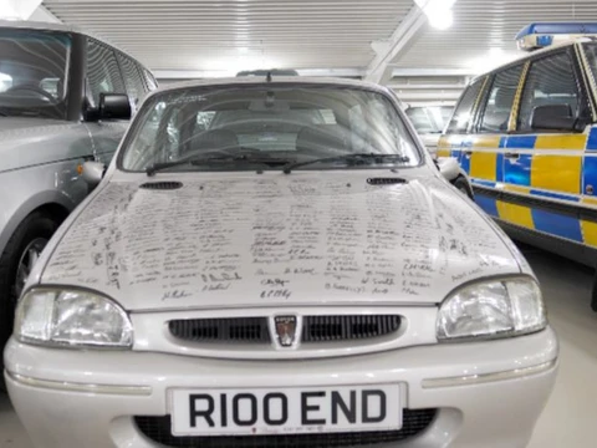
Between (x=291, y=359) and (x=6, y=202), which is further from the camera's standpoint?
(x=6, y=202)

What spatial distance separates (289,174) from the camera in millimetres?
2198

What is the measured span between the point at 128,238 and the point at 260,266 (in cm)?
43

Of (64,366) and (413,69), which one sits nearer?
(64,366)

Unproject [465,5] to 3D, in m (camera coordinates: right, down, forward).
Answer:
(2.89, -3.78, 10.42)

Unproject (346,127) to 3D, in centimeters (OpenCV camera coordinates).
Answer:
(20, -41, 252)

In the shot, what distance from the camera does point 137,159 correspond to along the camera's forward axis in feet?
7.69

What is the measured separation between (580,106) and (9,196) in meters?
2.76

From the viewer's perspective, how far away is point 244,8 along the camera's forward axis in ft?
32.5

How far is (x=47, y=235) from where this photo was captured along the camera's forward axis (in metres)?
2.42

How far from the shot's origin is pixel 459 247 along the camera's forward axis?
5.37ft

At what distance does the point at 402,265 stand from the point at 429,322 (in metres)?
0.18

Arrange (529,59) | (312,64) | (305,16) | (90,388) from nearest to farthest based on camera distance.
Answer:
(90,388) < (529,59) < (305,16) < (312,64)

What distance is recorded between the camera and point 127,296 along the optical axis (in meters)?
1.41

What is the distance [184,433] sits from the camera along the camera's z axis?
1.30 metres

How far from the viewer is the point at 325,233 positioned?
1687 mm

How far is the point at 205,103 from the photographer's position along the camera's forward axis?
2574 millimetres

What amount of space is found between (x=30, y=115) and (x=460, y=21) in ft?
34.3

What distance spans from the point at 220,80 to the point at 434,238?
1.39 m

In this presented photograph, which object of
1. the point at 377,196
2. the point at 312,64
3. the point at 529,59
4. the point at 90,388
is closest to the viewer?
the point at 90,388

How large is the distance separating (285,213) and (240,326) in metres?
0.53

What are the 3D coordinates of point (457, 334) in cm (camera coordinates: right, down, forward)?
(38, 26, 144)
